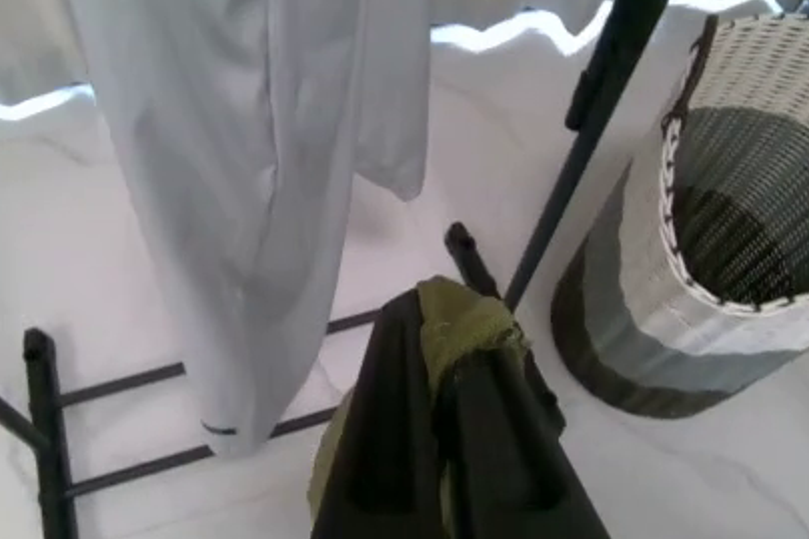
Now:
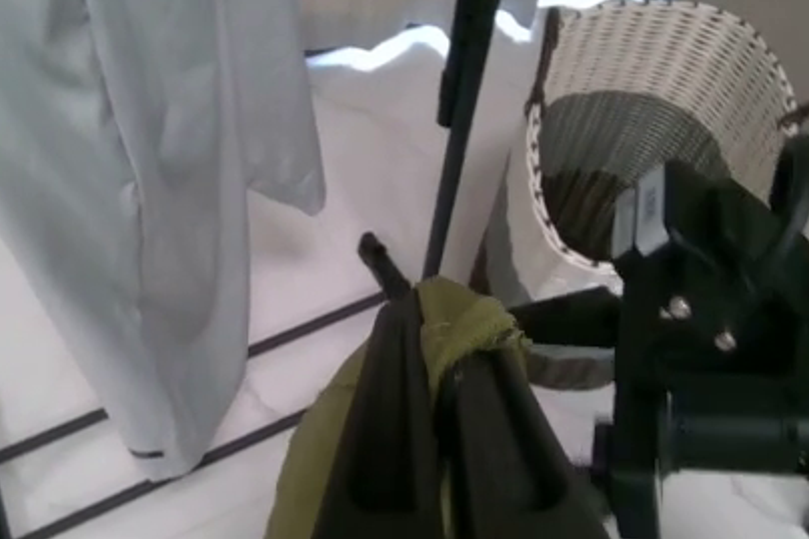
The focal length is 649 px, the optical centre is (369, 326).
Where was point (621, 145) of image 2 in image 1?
[744, 167]
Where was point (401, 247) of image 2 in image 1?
[491, 243]
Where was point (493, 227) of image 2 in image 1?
[597, 239]
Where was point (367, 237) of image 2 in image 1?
[456, 227]
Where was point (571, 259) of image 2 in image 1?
[696, 293]
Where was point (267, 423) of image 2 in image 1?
[333, 404]
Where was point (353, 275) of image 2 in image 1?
[437, 265]
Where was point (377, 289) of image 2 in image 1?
[459, 283]
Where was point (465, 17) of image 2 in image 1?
[623, 16]
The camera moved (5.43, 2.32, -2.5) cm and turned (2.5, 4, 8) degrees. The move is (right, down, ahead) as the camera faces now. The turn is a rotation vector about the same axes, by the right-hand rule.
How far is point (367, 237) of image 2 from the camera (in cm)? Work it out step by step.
Match in image 1: (456, 227)
Lens distortion: small
With the camera's turn undone = (456, 227) rotated by (-2.5, -4, -8) degrees = (398, 248)
Parallax in x = 398 - 367 = 31 px
Pixels from centre = 398 - 369 = 29 px
Depth = (focal length × move right - pixels from centre × move ahead) / parallax = (649 × 5.43 - 29 × (-2.5)) / 31 = (3524.07 - (-72.5)) / 31 = 3596.57 / 31 = 116.0 cm
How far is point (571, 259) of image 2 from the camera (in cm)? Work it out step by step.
Match in image 1: (696, 293)
Lens distortion: small
With the camera's turn undone = (696, 293) rotated by (-2.5, -4, -8) degrees = (635, 281)
Parallax in x = 635 - 571 = 64 px
Pixels from centre = 635 - 369 = 266 px
Depth = (focal length × move right - pixels from centre × move ahead) / parallax = (649 × 5.43 - 266 × (-2.5)) / 64 = (3524.07 - (-665)) / 64 = 4189.07 / 64 = 65.5 cm
